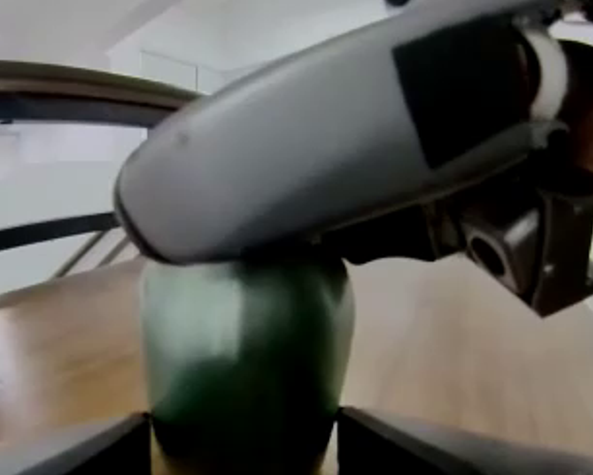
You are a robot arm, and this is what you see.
how far between the dark green travel cup near column 247, row 361 and the spot at column 113, row 270
A) 737 mm
B) 153 mm
C) 335 mm
Answer: C) 335 mm
How long would a straight line from the spot at column 80, row 243 to the spot at column 342, row 14 be?
A) 1779 mm
B) 6273 mm
C) 948 mm
D) 3341 mm
Answer: D) 3341 mm
Is the distance from the camera to the spot at column 53, row 121 smaller than the distance from the camera to the dark green travel cup near column 247, row 361?
A) No
B) Yes
Answer: A) No
Along the camera's viewing axis, how much farther is the spot at column 80, row 243 than the spot at column 41, row 76?
A) 1259 mm
B) 2255 mm
Answer: A) 1259 mm
Depth to the spot at column 342, row 14, please.
A) 2840 mm
B) 4744 mm
C) 1700 mm
D) 7925 mm
Answer: A) 2840 mm
Calculate the distance from the spot at column 35, row 68 to the spot at column 53, row 121.
A) 76 mm
B) 145 mm
Answer: A) 76 mm
If you stretched a string from the spot at column 41, row 76 straight to the spot at column 264, row 322, how long would it be?
A) 198 mm
B) 433 mm
Answer: B) 433 mm
Give the depth of the spot at column 113, row 270 relative to the camera.
A) 323 mm
B) 1044 mm
C) 477 mm
D) 706 mm
Answer: A) 323 mm
